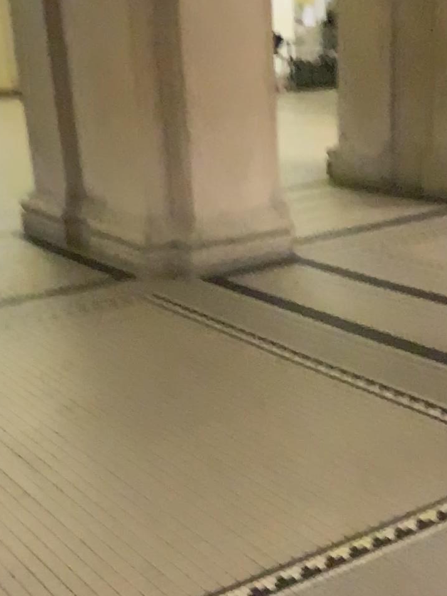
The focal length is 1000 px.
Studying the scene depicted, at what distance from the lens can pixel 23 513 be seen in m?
2.87

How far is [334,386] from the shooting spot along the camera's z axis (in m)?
3.72

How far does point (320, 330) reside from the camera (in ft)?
14.4

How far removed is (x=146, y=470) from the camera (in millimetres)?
3108

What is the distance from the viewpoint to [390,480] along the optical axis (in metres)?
2.92

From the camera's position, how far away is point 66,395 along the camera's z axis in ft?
12.5

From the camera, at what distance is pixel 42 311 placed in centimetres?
487

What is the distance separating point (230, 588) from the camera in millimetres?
2422

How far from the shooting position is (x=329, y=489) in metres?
2.89
